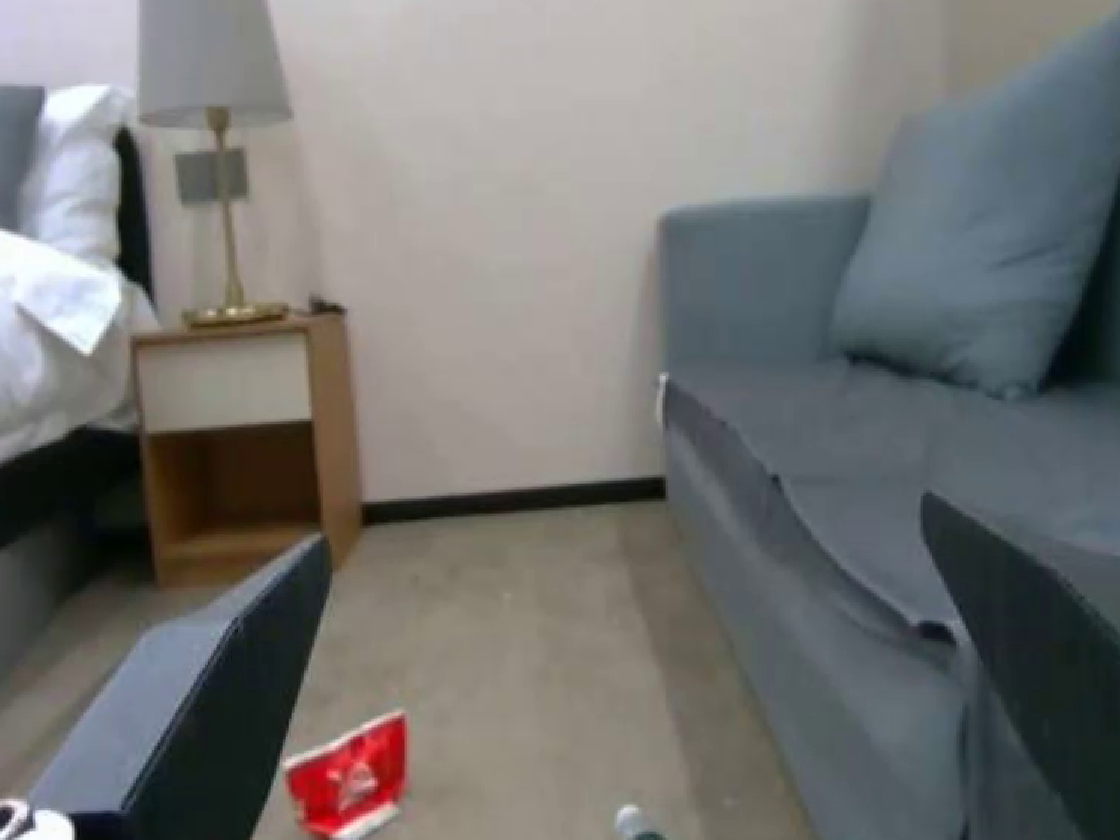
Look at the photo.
Need the red carton's length. In centimetres, please. Roughly is fine. Number only.
14
Where along the depth axis is the red carton, counting from the camera, in centimetres? Roughly is fine. Number only.
90
